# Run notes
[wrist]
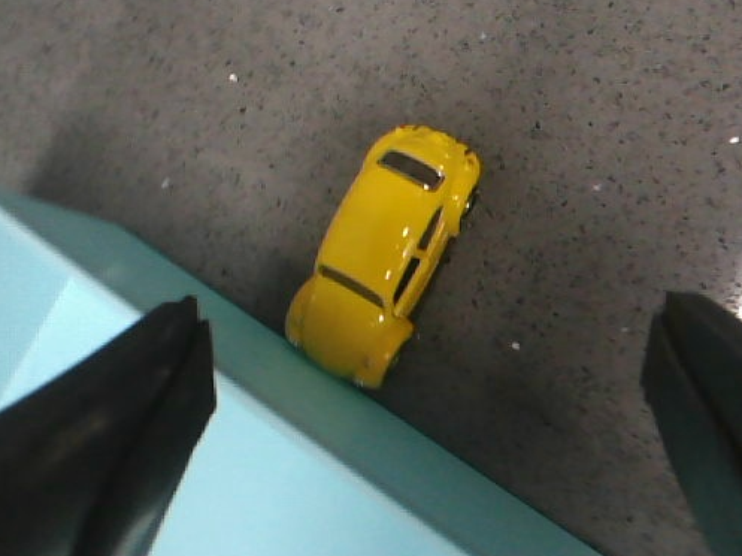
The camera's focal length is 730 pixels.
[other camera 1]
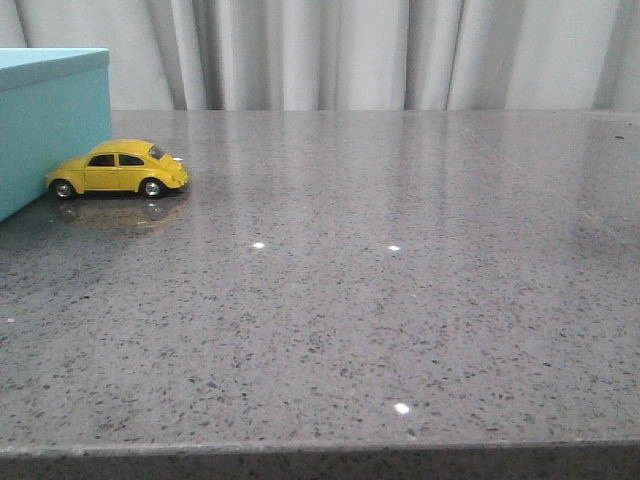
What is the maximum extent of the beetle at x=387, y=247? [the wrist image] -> approximately 10.6 centimetres
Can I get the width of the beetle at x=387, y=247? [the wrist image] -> approximately 4.7 centimetres
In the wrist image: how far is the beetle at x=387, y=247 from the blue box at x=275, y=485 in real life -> approximately 11.5 centimetres
